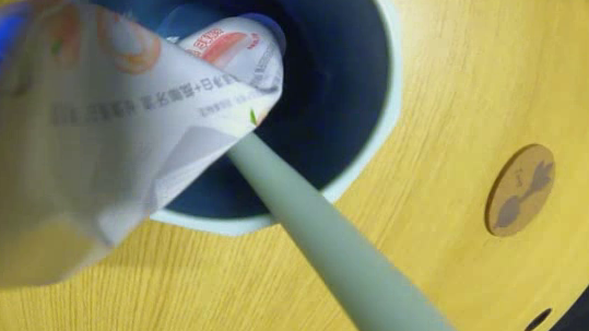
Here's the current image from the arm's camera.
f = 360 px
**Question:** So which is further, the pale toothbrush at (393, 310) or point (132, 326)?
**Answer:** Point (132, 326), it's more distant.

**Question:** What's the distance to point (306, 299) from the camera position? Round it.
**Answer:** Somewhere near 24cm.

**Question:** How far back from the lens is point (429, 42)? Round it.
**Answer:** The depth is 18cm.

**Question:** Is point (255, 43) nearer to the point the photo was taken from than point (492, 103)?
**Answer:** Yes

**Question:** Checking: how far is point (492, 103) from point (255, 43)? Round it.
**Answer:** Roughly 19cm in a straight line.

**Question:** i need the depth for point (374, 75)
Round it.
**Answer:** The depth is 8cm.

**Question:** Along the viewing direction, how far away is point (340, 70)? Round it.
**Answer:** Around 10cm.

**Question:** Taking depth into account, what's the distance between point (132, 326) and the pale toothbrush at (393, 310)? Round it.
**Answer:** approx 24cm

